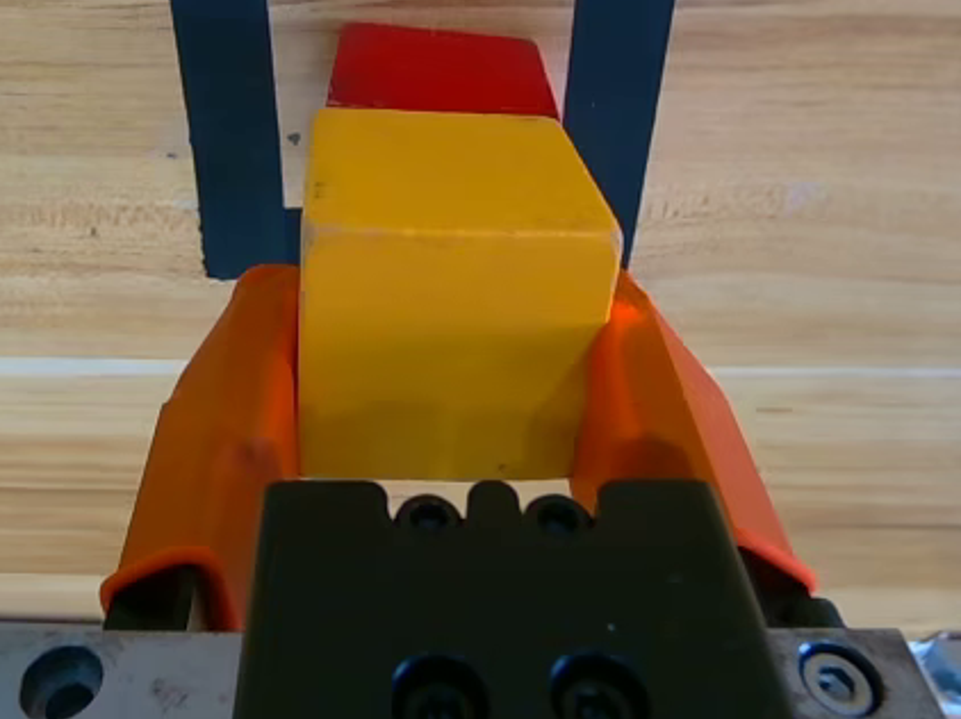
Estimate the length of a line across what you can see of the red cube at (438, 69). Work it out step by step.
True size ≈ 4.0 cm
Endpoints: (335, 64), (544, 76)
Size in pixels = √((544 − 335)² + (76 − 64)²) = 209 px
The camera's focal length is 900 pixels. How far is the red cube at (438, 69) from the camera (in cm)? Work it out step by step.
Depth = focal length × true size ÷ size in pixels = 900 × 4.0 ÷ 209 = 17.2 cm
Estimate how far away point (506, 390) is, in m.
0.123
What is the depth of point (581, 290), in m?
0.117
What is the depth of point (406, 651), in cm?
6.7
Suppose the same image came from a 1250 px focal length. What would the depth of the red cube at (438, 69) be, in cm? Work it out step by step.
Depth = focal length × true size ÷ size in pixels = 1250 × 4.0 ÷ 209 = 23.9 cm
